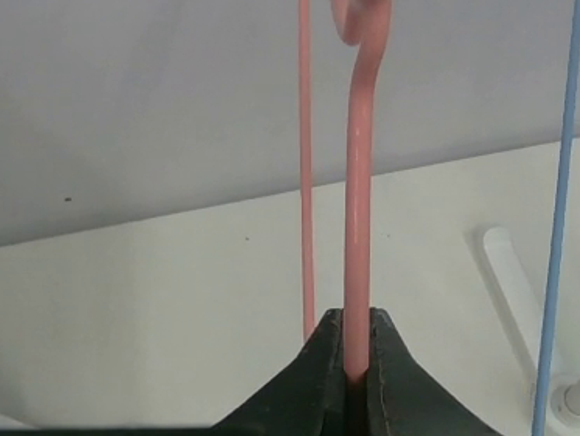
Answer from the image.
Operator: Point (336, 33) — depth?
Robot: 48.7 cm
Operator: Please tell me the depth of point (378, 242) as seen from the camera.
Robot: 60.6 cm
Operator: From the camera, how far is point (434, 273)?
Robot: 58.5 cm
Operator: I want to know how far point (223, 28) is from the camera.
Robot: 46.8 cm
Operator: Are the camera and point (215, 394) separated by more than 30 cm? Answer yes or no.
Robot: yes
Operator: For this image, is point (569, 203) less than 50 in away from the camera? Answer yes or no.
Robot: yes
